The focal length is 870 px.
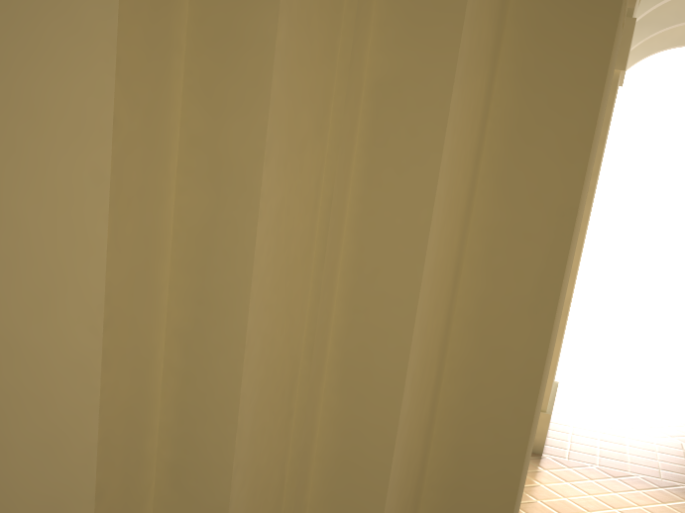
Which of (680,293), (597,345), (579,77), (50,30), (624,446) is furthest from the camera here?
(680,293)

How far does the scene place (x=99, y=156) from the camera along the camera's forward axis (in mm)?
2174

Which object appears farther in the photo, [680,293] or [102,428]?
[680,293]

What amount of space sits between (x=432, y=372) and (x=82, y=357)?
1.88 metres

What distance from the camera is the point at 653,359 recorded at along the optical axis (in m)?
14.1

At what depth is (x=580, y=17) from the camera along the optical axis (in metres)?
3.86

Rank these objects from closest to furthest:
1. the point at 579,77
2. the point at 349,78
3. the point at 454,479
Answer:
the point at 349,78 < the point at 579,77 < the point at 454,479

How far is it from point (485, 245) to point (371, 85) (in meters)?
1.19

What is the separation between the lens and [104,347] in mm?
2231

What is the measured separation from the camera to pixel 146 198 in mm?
2353

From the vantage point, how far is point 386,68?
3.09m

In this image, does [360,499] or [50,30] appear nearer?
[50,30]

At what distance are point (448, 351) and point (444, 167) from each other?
123cm

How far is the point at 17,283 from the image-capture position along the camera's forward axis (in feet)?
7.46

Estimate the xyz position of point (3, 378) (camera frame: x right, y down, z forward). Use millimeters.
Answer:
(-919, 326, 2317)

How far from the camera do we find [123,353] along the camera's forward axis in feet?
7.65

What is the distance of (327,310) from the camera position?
3117 millimetres

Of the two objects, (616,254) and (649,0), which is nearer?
(649,0)

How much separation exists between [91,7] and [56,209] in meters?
0.48

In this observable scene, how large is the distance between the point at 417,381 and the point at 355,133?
992 mm

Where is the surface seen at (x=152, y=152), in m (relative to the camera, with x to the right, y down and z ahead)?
(-0.50, -0.27, 2.36)

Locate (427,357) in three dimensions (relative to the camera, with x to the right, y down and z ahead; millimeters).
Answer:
(350, 409, 3549)

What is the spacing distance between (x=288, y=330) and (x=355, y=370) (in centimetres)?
45
